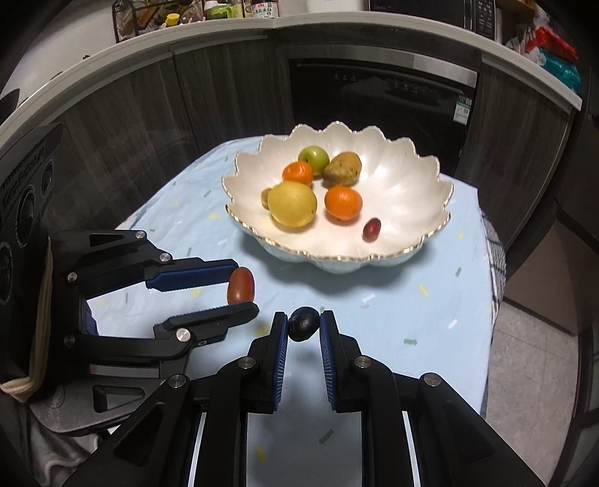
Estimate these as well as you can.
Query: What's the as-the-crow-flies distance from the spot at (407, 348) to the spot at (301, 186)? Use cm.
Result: 20.6 centimeters
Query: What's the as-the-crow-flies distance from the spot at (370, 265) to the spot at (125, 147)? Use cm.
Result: 51.7 centimeters
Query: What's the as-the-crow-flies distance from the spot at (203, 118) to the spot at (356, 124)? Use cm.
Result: 47.8 centimeters
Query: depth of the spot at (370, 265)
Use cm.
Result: 25.2 centimeters
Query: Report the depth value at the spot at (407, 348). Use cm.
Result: 18.8 centimeters
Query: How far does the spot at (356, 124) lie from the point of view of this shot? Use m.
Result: 0.661 meters
